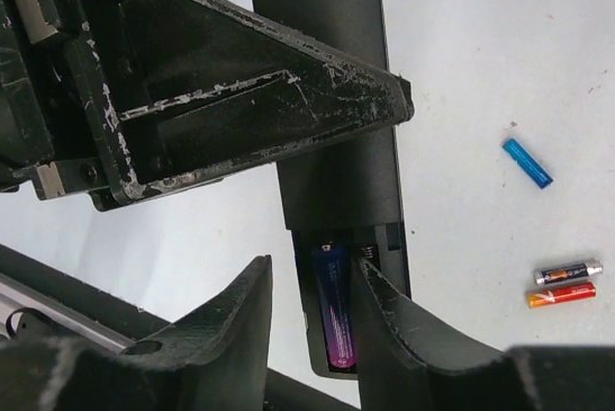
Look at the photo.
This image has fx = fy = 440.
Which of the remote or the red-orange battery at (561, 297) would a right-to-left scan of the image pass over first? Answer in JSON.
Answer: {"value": "the red-orange battery"}
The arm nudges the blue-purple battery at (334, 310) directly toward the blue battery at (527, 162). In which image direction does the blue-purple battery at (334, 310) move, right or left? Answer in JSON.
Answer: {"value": "right"}
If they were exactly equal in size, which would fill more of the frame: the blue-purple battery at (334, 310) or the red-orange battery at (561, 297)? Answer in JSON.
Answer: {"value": "the blue-purple battery"}
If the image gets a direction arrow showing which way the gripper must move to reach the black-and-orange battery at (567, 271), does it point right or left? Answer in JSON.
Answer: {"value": "right"}
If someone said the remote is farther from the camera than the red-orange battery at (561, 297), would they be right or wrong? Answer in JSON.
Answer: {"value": "wrong"}
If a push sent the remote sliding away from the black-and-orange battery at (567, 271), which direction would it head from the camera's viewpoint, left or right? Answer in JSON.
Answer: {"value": "left"}
